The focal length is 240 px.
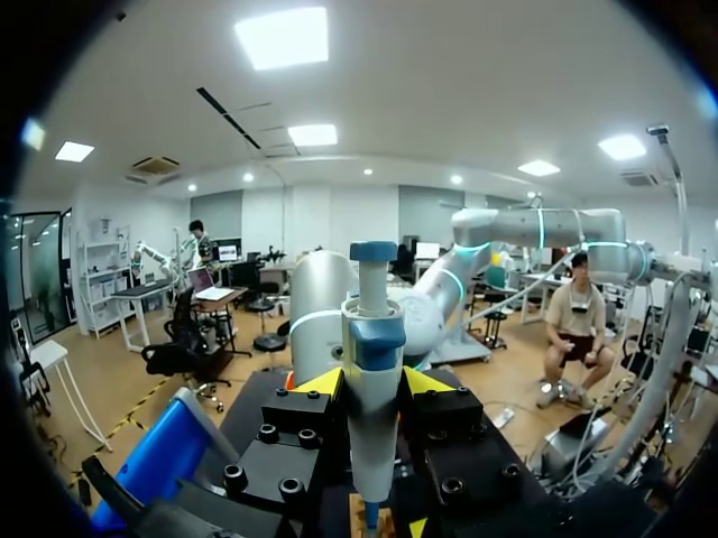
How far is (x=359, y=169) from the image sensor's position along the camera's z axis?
4086mm

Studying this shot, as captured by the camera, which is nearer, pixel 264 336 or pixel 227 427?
pixel 227 427

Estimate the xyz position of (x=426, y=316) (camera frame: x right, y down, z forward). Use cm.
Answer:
(7.5, 4.8, 30.9)

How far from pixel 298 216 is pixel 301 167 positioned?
138.1cm

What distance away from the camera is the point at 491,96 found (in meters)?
1.52

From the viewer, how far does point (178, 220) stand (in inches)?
175.49

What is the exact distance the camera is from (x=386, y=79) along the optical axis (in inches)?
59.34

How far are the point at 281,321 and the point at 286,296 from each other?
24.66 inches

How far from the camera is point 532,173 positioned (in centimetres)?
330.0

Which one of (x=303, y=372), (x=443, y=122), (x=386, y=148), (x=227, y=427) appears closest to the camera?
(x=303, y=372)

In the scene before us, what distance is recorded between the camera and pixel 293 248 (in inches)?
199.62

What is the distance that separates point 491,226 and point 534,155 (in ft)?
11.51

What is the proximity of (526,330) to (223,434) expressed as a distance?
3.74 metres

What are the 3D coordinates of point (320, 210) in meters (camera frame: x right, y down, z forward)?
(-1.092, -1.539, 4.976)

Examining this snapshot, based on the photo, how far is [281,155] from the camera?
3.30 m

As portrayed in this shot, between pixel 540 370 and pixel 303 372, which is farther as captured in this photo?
pixel 540 370

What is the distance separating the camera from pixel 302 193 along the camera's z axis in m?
4.87

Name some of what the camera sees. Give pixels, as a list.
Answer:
- white-and-blue pipette (374,335)
